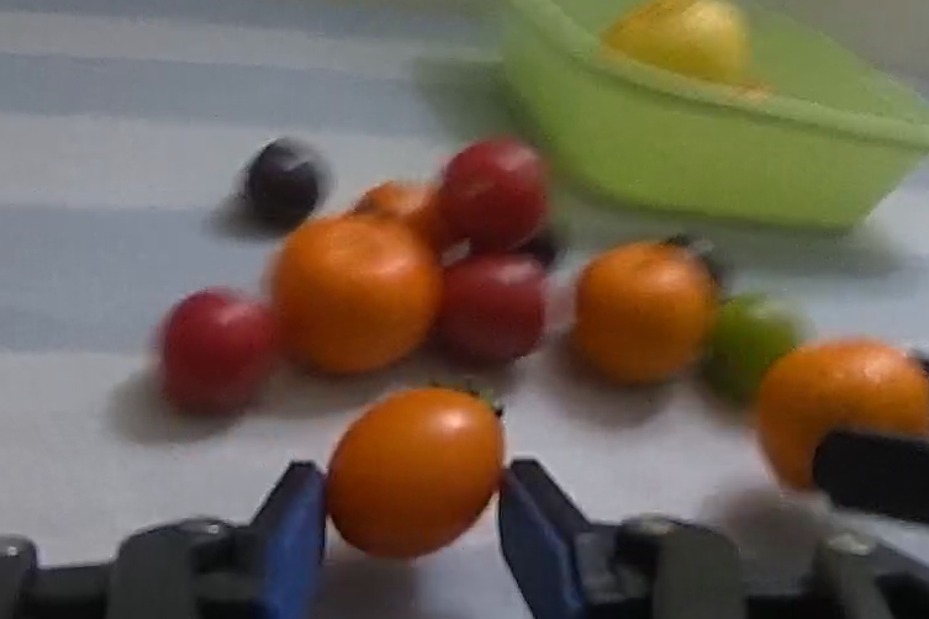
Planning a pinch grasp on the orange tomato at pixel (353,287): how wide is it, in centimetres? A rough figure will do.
4 cm
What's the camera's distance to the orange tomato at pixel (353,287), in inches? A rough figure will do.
8 in
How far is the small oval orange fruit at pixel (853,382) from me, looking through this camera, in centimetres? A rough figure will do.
18 cm
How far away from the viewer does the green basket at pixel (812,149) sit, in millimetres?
301 mm
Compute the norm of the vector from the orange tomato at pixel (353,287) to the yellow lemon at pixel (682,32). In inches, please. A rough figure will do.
8 in
